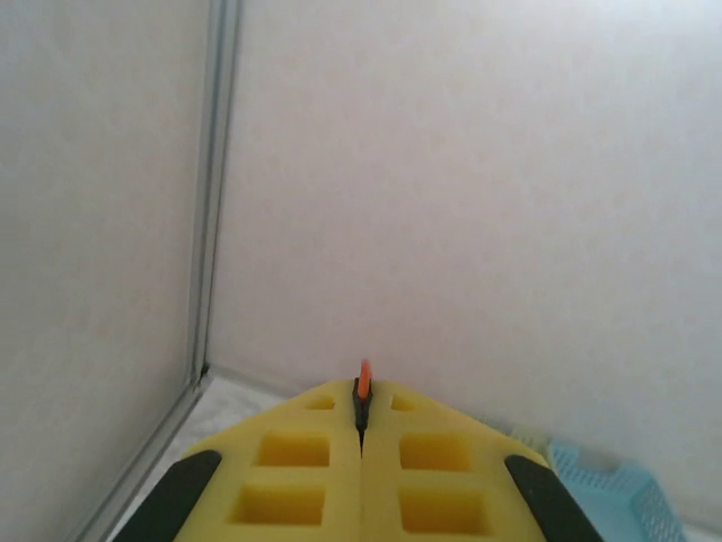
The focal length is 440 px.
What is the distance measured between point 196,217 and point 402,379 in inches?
18.15

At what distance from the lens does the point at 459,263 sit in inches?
26.75

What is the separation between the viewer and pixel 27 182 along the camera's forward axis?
35.5 centimetres

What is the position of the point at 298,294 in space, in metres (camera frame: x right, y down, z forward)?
(-0.106, 0.042, 0.772)

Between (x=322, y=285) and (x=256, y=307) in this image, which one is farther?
(x=256, y=307)

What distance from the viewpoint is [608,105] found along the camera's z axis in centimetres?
53.2

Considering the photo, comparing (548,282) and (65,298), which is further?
(548,282)

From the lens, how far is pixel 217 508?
5.4cm

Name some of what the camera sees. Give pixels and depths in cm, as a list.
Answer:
- plain wall [474, 203]: 62.8 cm
- blue basket [615, 497]: 83.1 cm

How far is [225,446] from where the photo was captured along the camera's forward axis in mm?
67

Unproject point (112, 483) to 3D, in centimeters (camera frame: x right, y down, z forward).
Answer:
(-36.9, 31.9, 65.0)

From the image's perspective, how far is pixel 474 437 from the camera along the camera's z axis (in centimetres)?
7.0

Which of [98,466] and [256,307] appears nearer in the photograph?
[98,466]

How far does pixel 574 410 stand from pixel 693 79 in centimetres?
54.4

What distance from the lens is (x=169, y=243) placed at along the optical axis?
0.643m

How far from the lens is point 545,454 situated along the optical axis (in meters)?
0.798

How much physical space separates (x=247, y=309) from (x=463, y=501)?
0.785 meters

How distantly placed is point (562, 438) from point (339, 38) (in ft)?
2.555
